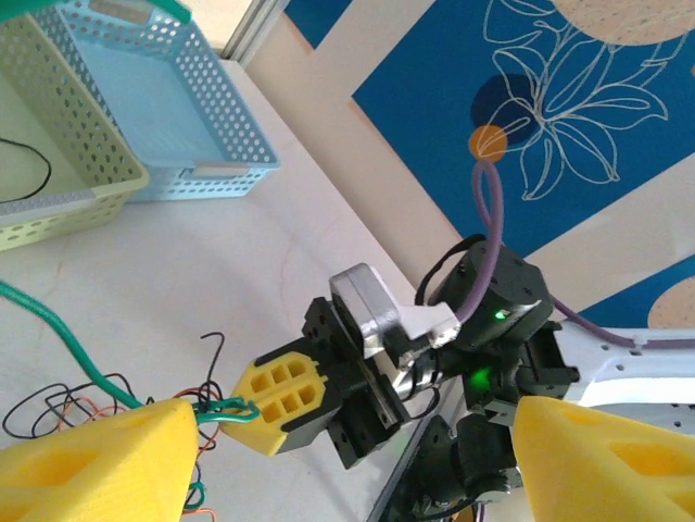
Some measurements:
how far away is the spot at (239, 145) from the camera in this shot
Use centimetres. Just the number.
61.7
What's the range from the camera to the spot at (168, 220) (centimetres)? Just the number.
51.2
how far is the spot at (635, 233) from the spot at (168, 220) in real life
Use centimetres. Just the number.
65.9
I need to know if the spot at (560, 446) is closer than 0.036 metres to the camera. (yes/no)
No.
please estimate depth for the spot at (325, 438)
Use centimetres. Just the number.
48.8
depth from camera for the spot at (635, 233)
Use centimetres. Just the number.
63.5
